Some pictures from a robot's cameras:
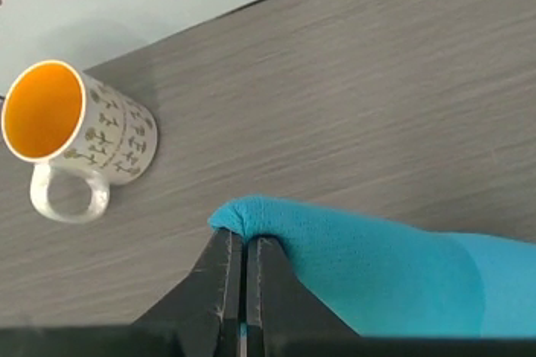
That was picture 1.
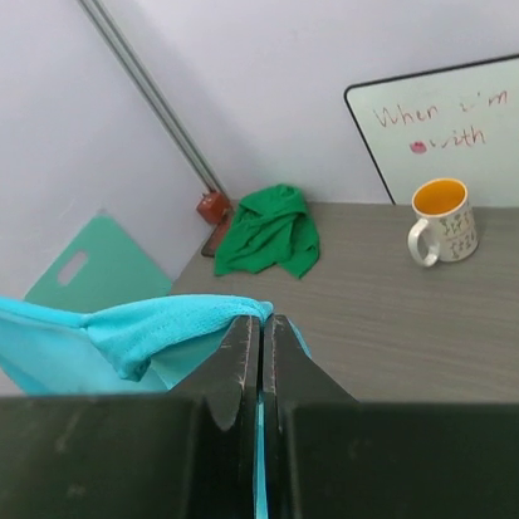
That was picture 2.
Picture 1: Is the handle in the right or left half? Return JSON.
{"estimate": "left"}

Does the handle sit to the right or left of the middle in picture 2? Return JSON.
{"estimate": "right"}

